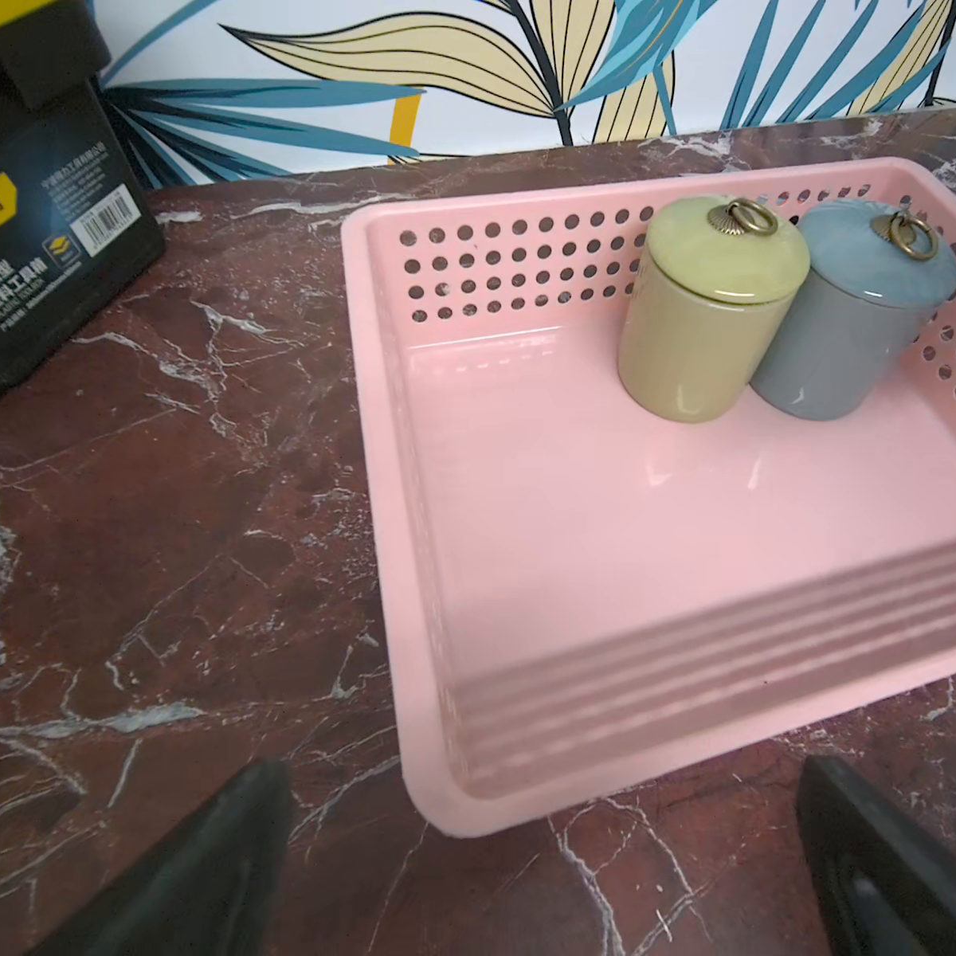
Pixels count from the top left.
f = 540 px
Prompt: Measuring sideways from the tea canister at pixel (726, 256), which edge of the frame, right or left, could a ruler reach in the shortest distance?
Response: Right.

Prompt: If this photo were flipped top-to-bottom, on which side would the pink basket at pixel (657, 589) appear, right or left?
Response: Right.

